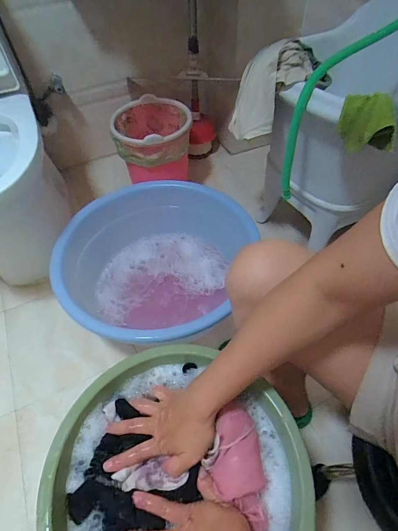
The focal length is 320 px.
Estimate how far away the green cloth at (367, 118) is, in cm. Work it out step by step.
Opposite edges: (337, 122), (397, 122)
True size ≈ 10.9 cm
Size in the image = 397 − 337 = 60 px
Distance from the camera = focal length × true size ÷ size in the image = 320 × 10.9 ÷ 60 = 58.1 cm
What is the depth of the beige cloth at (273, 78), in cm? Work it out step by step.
Opposite edges: (301, 40), (233, 136)
True size ≈ 24.9 cm
Size in the image = √((301 − 233)² + (136 − 40)²) = 118 px
Distance from the camera = focal length × true size ÷ size in the image = 320 × 24.9 ÷ 118 = 67.5 cm
